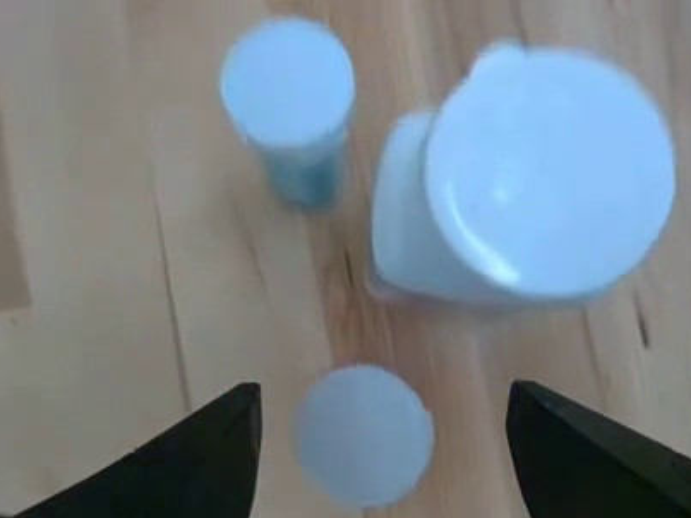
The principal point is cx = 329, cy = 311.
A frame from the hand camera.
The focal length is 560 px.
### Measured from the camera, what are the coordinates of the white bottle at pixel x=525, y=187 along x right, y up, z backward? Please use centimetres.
2.8, 1.9, -8.5

